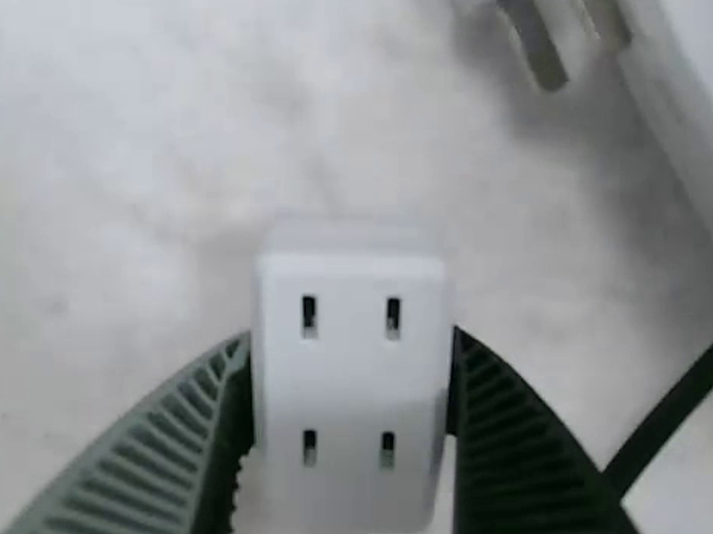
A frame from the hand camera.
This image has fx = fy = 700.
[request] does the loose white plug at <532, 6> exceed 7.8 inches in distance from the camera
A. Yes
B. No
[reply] B
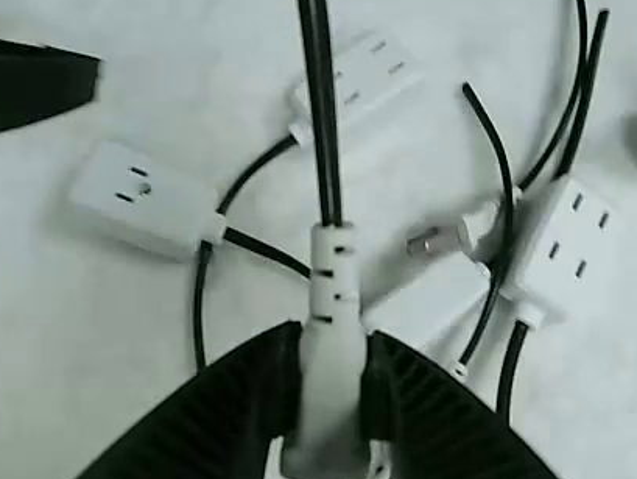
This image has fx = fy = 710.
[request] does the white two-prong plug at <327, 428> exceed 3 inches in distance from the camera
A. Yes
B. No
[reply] A
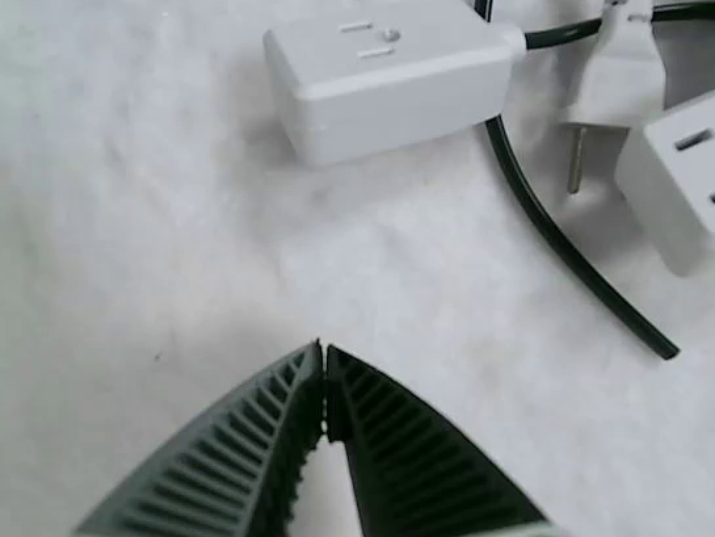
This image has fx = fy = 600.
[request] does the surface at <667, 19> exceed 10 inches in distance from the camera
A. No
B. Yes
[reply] A
